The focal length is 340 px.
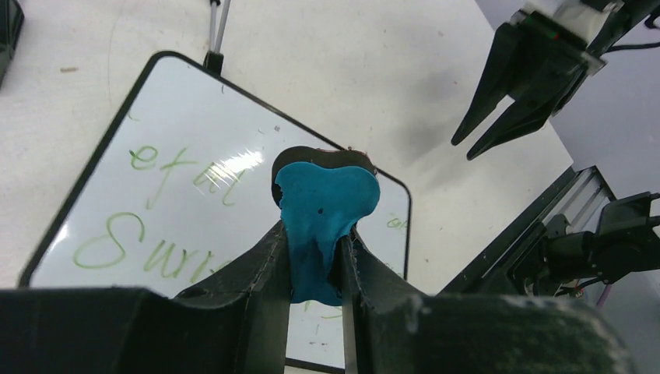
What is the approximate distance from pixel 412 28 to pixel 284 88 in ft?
0.931

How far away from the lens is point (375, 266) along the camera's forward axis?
3.70 inches

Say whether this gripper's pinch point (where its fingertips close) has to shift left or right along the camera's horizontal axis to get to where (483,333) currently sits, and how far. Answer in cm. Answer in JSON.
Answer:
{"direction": "right", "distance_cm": 2.0}

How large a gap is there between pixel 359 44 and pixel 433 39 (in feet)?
0.549

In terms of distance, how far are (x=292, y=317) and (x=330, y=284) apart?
185 millimetres

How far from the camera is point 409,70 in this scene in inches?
19.47

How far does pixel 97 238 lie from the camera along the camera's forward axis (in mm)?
248

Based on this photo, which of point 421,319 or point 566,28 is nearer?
point 421,319

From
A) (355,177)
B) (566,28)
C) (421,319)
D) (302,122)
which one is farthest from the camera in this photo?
(302,122)

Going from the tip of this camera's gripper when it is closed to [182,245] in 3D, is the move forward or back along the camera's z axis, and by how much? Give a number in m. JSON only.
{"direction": "forward", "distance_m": 0.125}

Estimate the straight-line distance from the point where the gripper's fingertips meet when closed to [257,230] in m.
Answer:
0.170

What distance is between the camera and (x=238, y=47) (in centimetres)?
36.3

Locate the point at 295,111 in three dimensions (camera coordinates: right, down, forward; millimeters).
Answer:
(-36, -88, 372)

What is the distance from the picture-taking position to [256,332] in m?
0.073

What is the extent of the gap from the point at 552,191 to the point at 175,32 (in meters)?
0.618

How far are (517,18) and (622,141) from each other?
52.5 centimetres

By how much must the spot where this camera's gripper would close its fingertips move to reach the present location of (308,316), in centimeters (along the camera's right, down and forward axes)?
(-1.3, 9.7, 15.6)

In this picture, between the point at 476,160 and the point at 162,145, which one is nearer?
the point at 162,145

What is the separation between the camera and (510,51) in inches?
11.13

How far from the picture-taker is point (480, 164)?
1.647ft

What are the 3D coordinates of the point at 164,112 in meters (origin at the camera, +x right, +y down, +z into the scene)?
(-0.148, -0.071, 0.302)

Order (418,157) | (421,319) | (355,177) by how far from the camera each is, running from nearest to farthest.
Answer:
(421,319) < (355,177) < (418,157)

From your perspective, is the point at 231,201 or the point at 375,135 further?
the point at 375,135

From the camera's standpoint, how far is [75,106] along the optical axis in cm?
26.9

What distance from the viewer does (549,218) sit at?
0.549 m

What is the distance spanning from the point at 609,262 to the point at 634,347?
0.262 m

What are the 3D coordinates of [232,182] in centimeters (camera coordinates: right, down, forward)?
(-8.9, -0.8, 31.2)
